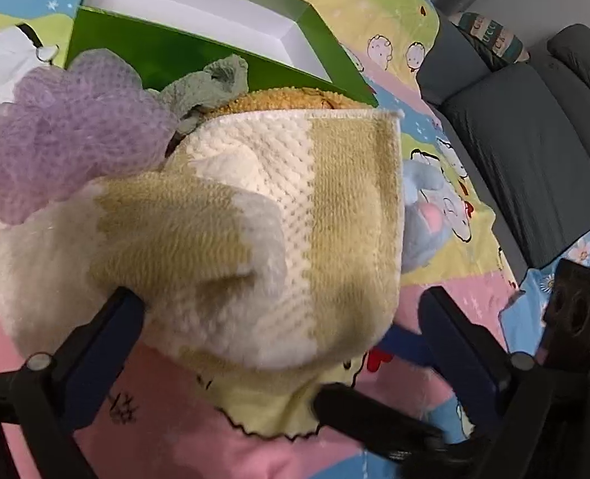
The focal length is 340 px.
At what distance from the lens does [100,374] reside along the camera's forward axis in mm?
76

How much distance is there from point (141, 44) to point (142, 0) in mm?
185

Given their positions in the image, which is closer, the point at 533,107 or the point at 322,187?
the point at 322,187

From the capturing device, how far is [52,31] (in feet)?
0.610

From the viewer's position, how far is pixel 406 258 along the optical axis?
0.255 meters

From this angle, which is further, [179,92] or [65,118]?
[179,92]

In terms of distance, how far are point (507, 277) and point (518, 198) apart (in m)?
0.328

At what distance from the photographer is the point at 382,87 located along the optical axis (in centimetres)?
55.1

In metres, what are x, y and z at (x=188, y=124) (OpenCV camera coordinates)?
(-0.058, -0.061, 0.169)

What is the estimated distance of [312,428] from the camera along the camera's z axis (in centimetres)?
17.3

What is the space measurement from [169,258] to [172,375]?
0.079m

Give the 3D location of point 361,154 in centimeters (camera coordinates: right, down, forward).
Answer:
(3.6, -4.5, 17.4)

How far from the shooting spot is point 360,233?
0.541 feet

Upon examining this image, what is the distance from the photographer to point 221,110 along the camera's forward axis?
0.166 meters

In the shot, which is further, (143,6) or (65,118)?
(143,6)

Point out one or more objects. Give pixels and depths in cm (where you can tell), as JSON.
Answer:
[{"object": "green box", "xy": [196, 54], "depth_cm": 18.7}, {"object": "purple mesh puff", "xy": [63, 131]}, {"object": "grey sofa", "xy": [589, 142]}]

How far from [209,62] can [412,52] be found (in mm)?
668

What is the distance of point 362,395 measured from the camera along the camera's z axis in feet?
0.365
